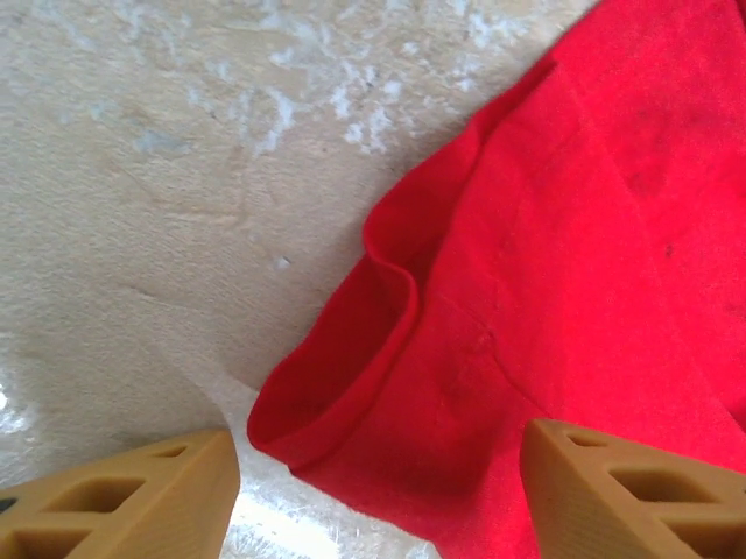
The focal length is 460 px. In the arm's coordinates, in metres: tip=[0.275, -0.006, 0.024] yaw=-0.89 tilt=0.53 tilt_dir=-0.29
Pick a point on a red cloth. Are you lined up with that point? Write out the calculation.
Red cloth: at (550, 270)
Going straight down, the gripper lands at: (364, 433)
Error right in the picture: about 0.052 m
Error up in the picture: about 0.032 m
Picture right, in the arm's axes = (cos(yaw), sin(yaw)) = (cos(-0.89), sin(-0.89)) = (0.629, -0.777)
Picture up, in the arm's axes = (-sin(yaw), cos(yaw)) = (0.777, 0.629)
Move = error right * picture right + error up * picture up = 0.052 * (0.629, -0.777) + 0.032 * (0.777, 0.629) = (0.058, -0.020) m
New position = tip + move = (0.275, -0.006) + (0.058, -0.020) = (0.333, -0.026) m
Distance to move = sqrt(0.058^2 + (-0.020)^2) = 0.061 m
Lined up (within 0.02 m)? 0.061 >= 0.02, so no
